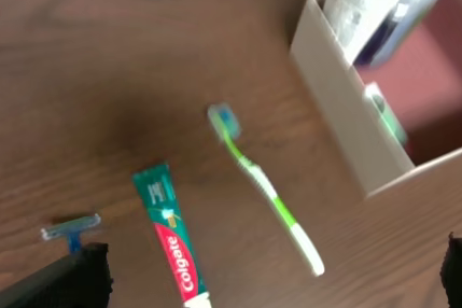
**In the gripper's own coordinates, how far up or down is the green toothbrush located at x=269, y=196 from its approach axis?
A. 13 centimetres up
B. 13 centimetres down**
B

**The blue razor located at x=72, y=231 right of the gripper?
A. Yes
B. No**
B

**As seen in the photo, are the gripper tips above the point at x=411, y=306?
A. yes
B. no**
A

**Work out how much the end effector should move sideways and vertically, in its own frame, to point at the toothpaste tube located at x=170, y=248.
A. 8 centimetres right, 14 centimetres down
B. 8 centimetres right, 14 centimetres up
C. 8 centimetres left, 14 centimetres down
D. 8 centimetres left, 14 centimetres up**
C

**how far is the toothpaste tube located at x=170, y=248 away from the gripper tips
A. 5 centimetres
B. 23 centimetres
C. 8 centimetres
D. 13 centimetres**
B

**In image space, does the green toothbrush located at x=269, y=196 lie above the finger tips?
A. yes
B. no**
A

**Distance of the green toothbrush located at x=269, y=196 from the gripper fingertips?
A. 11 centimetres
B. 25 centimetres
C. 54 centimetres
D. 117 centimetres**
B

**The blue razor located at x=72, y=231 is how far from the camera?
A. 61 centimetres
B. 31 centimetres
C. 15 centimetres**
B

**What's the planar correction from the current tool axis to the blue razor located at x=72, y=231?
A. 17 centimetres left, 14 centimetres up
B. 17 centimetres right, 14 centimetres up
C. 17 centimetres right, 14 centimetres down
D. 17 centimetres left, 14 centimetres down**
D

